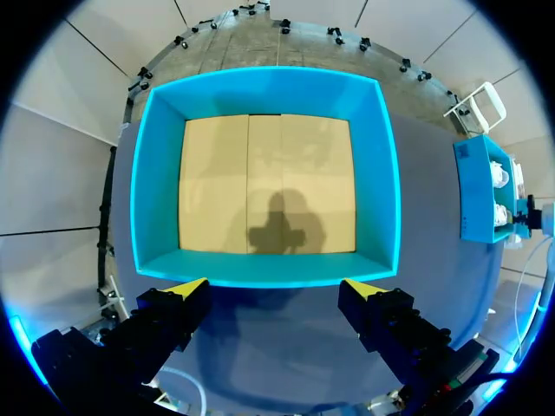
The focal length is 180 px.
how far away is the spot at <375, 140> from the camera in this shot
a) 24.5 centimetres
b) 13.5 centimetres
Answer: a)
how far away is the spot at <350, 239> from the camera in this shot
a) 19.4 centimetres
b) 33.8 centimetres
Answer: b)
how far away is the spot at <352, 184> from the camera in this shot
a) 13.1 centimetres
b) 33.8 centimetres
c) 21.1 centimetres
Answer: b)
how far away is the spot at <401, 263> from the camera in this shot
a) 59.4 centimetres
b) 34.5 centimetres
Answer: b)
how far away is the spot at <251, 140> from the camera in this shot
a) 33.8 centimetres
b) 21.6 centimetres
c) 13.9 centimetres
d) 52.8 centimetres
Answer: a)
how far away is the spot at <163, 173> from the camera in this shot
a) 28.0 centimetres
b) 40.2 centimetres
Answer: a)
